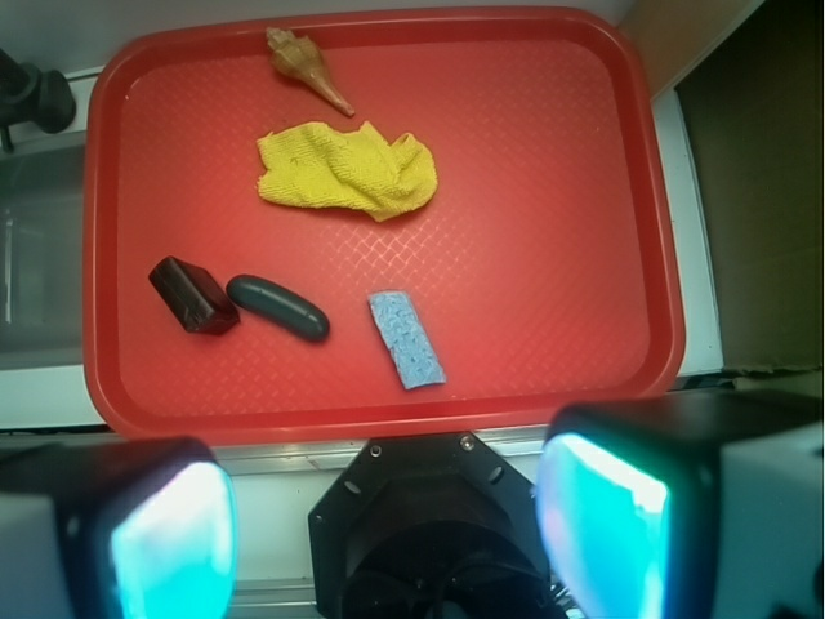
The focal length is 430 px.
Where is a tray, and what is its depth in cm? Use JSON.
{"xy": [554, 194], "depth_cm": 29.3}
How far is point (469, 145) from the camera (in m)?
0.295
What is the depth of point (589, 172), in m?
0.294
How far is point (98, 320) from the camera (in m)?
0.273
